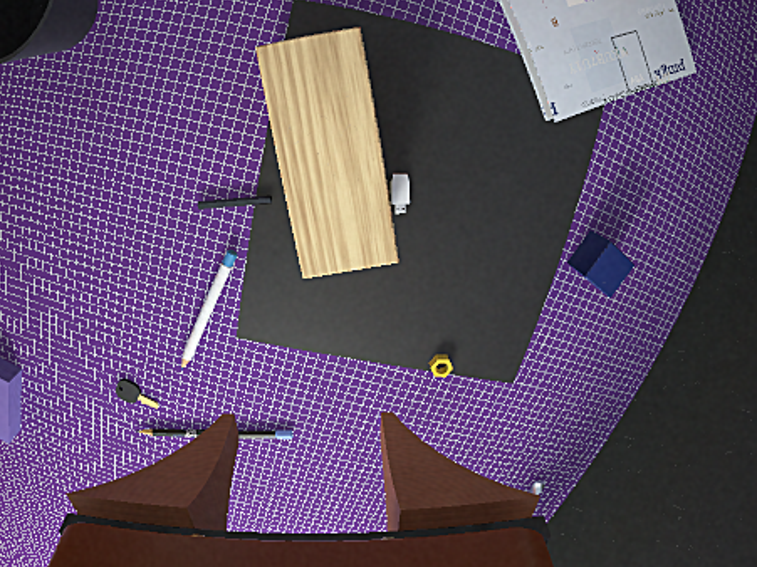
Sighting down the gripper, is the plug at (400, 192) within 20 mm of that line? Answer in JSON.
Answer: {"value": false}
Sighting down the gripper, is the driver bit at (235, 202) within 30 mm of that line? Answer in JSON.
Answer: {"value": false}
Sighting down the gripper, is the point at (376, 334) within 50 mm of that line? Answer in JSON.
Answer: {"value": false}
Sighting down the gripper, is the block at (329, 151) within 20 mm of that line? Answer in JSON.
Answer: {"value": false}
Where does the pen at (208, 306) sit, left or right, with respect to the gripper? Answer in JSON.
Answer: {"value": "left"}
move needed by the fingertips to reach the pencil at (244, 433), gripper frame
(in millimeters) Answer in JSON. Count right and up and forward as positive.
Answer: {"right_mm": -74, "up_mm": -199, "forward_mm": 208}
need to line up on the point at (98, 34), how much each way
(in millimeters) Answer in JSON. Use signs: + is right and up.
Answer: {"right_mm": -165, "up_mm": 132}
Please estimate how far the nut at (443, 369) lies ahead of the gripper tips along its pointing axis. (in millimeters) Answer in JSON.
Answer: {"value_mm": 215}
